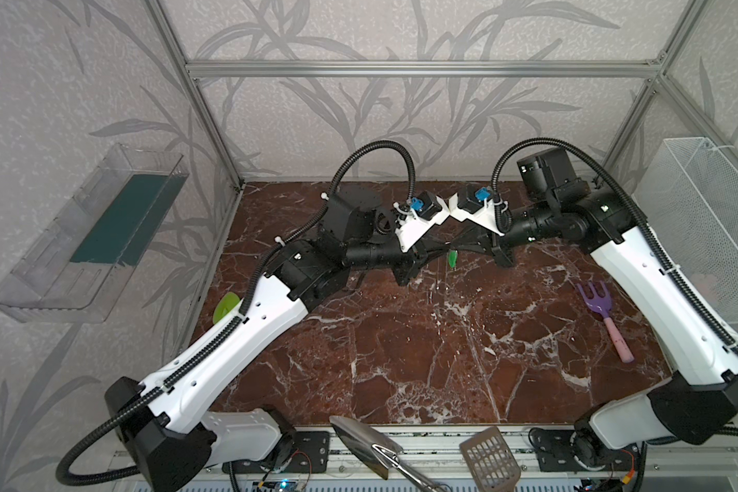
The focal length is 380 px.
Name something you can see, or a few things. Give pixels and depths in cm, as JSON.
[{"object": "steel garden trowel", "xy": [379, 453], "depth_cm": 73.8}, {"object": "aluminium frame crossbar", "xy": [197, 68], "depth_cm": 95.0}, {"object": "brown slotted scoop", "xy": [492, 462], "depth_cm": 72.7}]
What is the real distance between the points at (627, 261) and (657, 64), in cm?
75.5
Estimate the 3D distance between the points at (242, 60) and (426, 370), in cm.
87.1
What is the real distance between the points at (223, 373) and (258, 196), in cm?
85.4
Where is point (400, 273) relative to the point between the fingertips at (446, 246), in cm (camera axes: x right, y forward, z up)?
-7.8, -6.0, -3.6
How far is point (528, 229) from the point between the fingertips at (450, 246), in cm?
14.2
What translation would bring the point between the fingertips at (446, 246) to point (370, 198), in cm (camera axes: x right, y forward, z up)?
-11.8, -13.4, 7.6
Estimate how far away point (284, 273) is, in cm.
47.7
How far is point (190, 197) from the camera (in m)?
1.03
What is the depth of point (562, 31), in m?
0.92
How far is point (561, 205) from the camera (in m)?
0.52
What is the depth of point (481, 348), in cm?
89.4
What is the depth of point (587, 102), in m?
1.07
